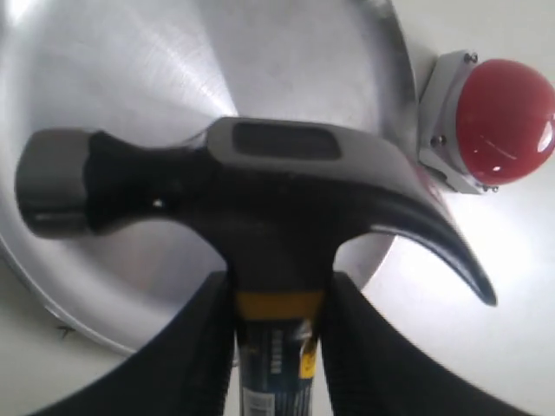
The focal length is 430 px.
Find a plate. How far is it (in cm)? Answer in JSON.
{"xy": [145, 71], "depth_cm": 20.6}
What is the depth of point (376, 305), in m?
0.30
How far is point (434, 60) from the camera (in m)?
0.31
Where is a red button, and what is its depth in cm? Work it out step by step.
Location: (506, 108)
Opposite edges: (505, 60), (505, 183)
Size in the image = 183 - 60 = 123 px
True size: about 8.1 cm
Distance = focal length * true size / size in the image = 430 * 8.1 / 123 = 28.3 cm
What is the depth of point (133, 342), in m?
0.20
